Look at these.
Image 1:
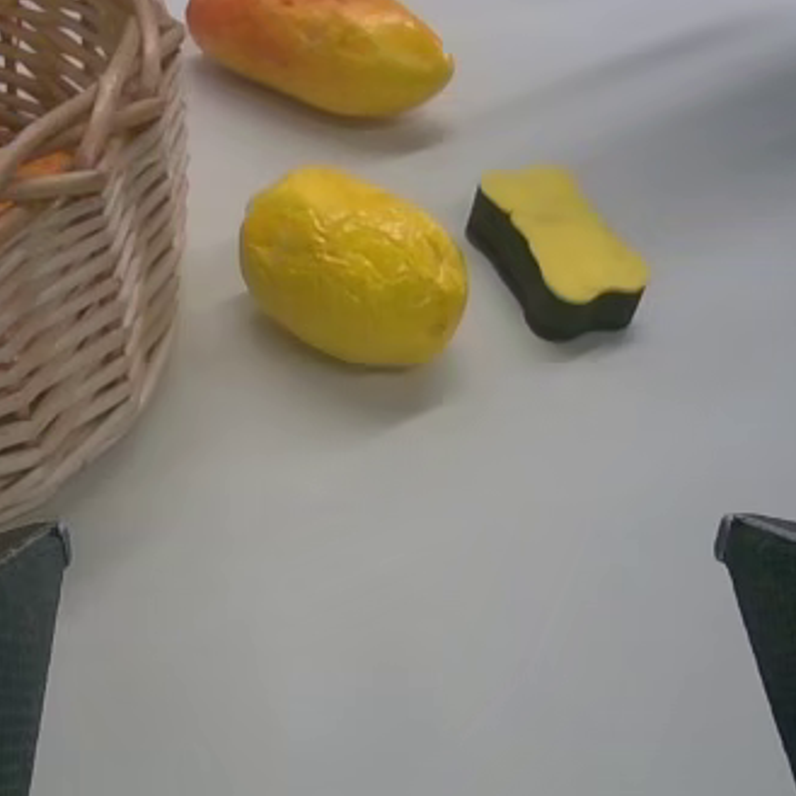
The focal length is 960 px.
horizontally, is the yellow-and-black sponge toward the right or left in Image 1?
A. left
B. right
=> B
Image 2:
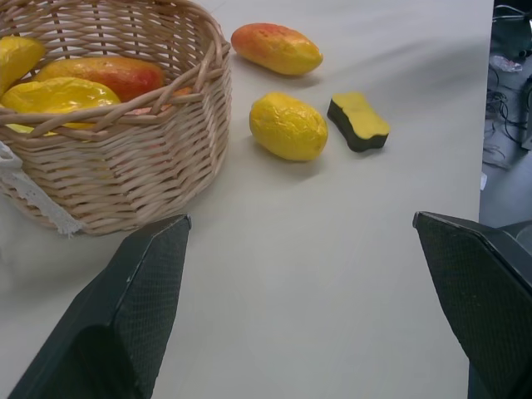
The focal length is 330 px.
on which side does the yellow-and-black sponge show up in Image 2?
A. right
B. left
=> A
